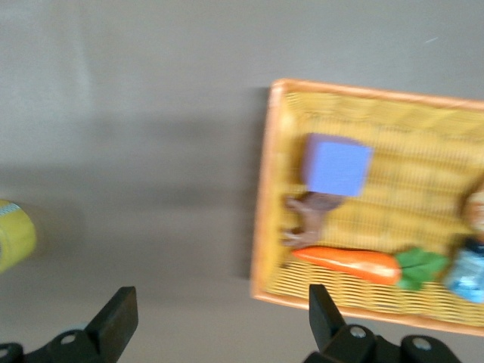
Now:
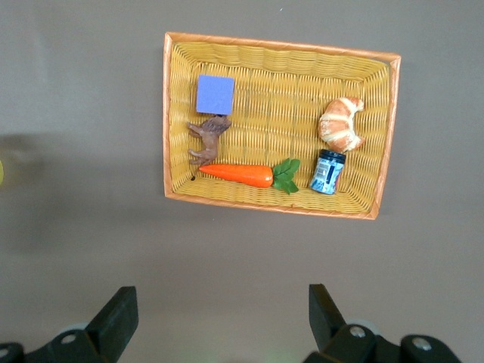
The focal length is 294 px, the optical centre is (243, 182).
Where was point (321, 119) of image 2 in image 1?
[476, 200]
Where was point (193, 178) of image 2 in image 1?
[283, 265]
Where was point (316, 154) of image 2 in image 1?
[454, 239]
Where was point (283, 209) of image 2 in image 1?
[414, 321]
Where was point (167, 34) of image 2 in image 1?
[279, 81]
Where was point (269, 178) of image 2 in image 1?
[394, 273]
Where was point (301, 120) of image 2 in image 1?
[438, 194]
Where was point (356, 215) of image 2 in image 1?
out of view
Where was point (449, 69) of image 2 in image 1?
out of view
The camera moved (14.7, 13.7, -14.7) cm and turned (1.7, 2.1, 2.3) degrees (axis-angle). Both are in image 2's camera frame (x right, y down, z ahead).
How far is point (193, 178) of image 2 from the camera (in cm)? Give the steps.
Match in image 1: (283, 265)
Lens distortion: small
With the camera's turn undone = (283, 265) rotated by (-1.7, -2.1, -2.3) degrees = (276, 273)
Disparity in y = 273 - 178 = 95 px
Pixels from centre = 273 - 182 = 91 px
Depth = (focal length * move down - pixels from centre * move ahead) / disparity = (294 * 13.7 - 91 * (-14.7)) / 95 = (4027.8 - (-1337.7)) / 95 = 5365.5 / 95 = 56.5 cm
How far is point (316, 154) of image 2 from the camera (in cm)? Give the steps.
Match in image 1: (454, 239)
Lens distortion: small
With the camera's turn undone = (454, 239) rotated by (-1.7, -2.1, -2.3) degrees = (441, 238)
Disparity in x = 441 - 316 = 125 px
Pixels from centre = 441 - 243 = 198 px
Depth = (focal length * move right - pixels from centre * move ahead) / disparity = (294 * 14.7 - 198 * (-14.7)) / 125 = (4321.8 - (-2910.6)) / 125 = 7232.4 / 125 = 57.9 cm
